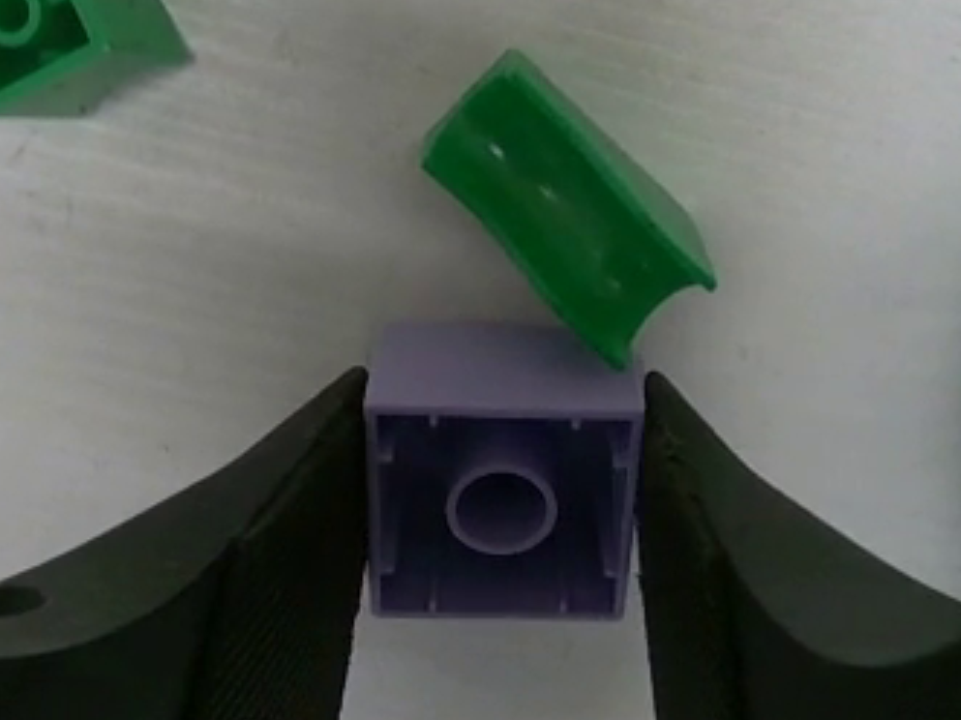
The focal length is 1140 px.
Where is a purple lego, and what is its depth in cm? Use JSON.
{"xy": [503, 434], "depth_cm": 13.6}
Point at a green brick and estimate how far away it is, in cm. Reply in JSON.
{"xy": [45, 10], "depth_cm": 11.2}
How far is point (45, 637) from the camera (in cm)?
6.5
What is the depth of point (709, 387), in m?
0.155
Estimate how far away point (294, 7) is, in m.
0.130
